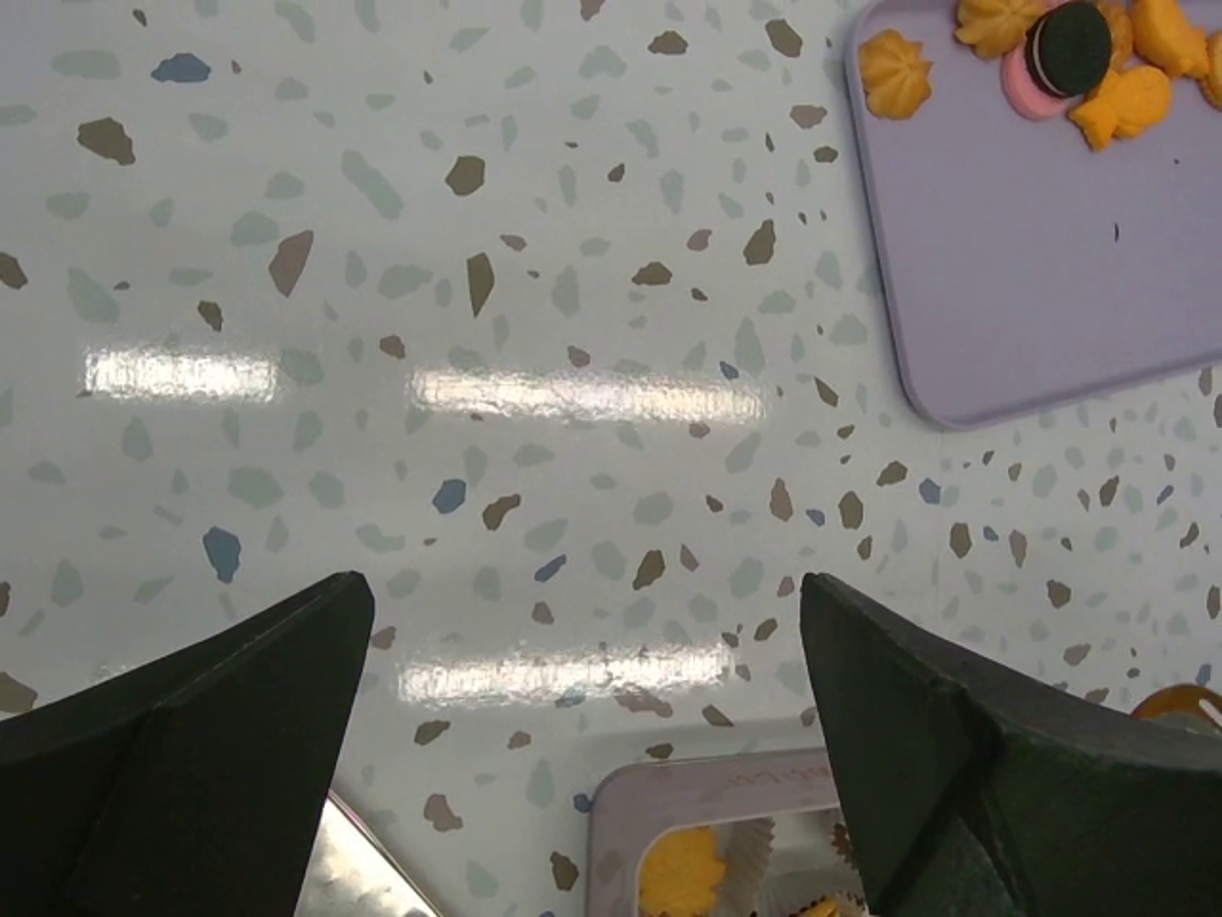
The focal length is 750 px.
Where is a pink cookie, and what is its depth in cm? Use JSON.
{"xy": [1028, 100], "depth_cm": 39.3}
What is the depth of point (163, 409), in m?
0.278
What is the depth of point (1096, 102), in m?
0.405
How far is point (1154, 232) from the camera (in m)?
0.434
